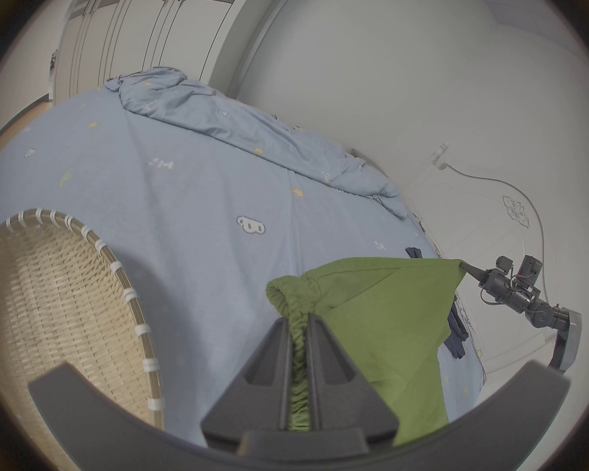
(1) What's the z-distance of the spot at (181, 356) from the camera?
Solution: 13.2 cm
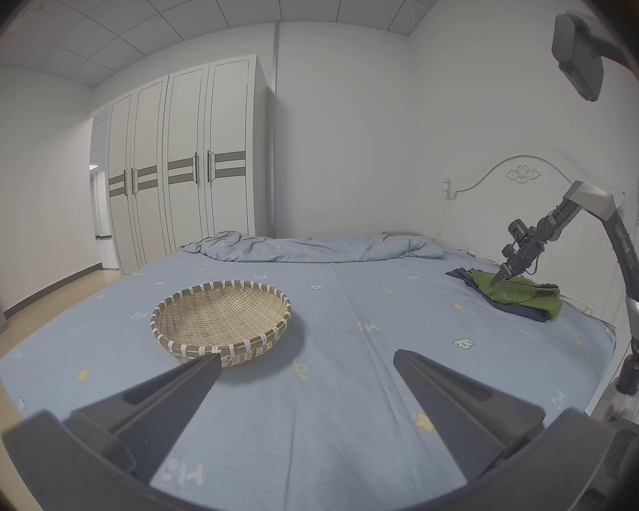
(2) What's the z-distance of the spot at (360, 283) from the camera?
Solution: 67.0 cm
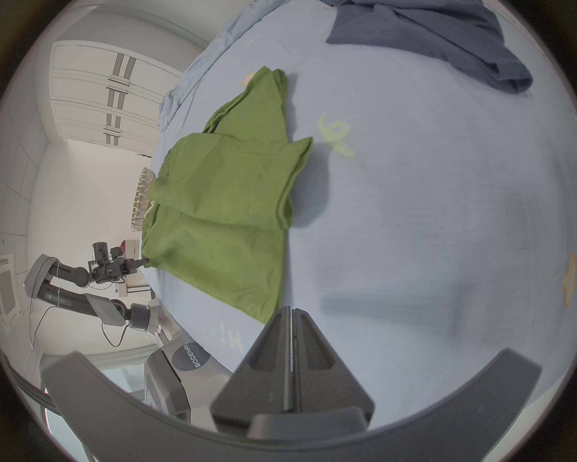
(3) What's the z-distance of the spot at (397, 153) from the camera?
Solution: 7.7 cm
